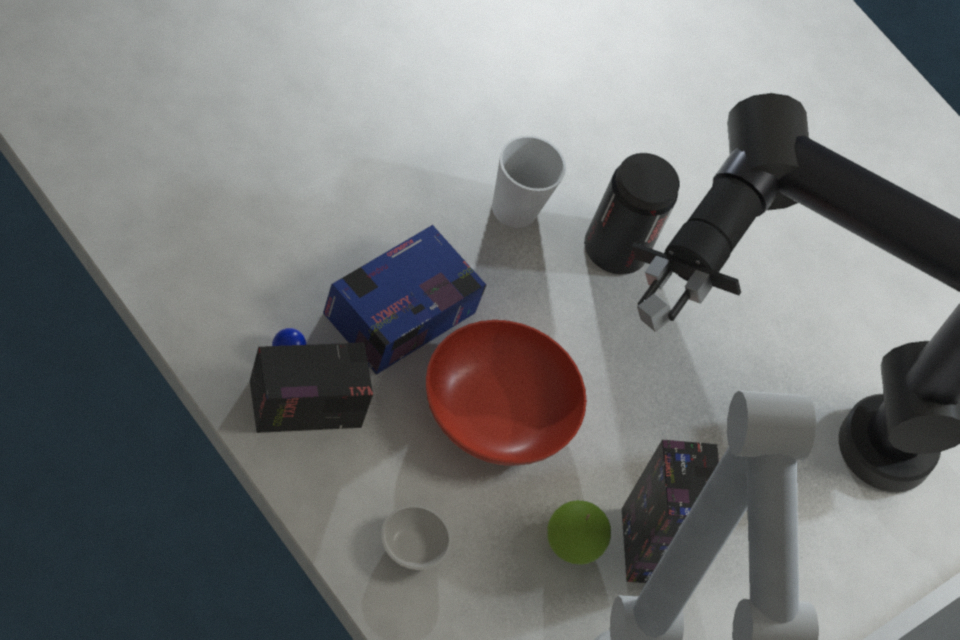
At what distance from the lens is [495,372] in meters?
2.61

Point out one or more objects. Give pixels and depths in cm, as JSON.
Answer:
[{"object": "cube", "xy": [654, 312], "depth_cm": 240.7}, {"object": "box", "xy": [404, 298], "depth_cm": 256.6}]

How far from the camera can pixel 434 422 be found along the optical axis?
2564mm

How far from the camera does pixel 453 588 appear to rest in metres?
2.46

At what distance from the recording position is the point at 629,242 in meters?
2.67

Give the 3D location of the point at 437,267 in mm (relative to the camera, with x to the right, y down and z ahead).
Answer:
(-49, -61, 2599)

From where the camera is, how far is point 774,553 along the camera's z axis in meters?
2.02

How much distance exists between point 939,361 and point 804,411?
1.749ft

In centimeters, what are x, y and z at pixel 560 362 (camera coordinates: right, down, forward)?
(9.4, 5.0, 260.1)

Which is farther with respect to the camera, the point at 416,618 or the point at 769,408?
the point at 416,618

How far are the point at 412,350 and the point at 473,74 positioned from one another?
0.43 meters

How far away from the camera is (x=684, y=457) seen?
2.41 meters

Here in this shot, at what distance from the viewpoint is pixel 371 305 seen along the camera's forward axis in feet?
8.37

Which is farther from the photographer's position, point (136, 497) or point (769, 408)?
point (136, 497)

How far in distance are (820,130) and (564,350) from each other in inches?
21.98

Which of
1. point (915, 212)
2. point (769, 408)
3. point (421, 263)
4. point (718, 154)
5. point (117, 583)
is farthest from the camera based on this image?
point (117, 583)

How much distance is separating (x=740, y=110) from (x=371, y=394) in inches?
20.72

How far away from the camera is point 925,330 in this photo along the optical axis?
2.79 metres
